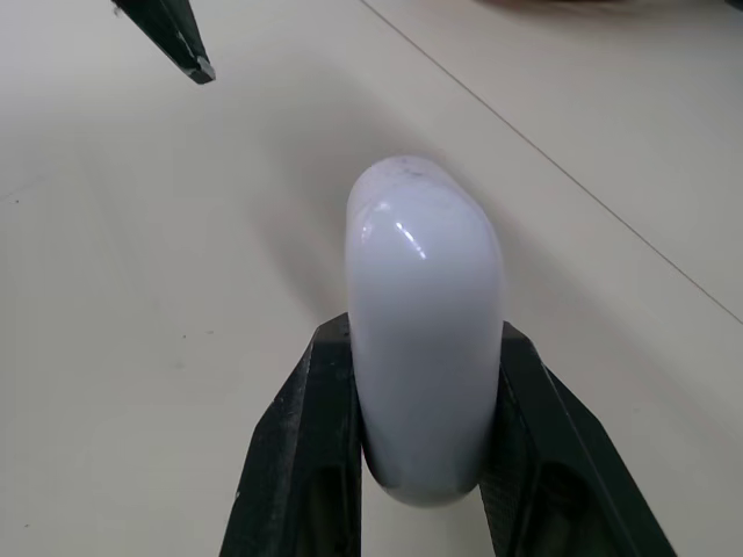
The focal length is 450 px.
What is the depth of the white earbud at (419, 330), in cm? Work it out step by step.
Physical span ≈ 2.1 cm
Edge pixels: (351, 333), (502, 327)
Span in the image = √((502 - 351)² + (333 - 327)²) = 151 px
Distance = focal length · physical span / span in the image = 450 · 2.1 / 151 = 6.3 cm
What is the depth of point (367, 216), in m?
0.06
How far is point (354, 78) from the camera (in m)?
0.31
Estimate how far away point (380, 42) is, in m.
0.34
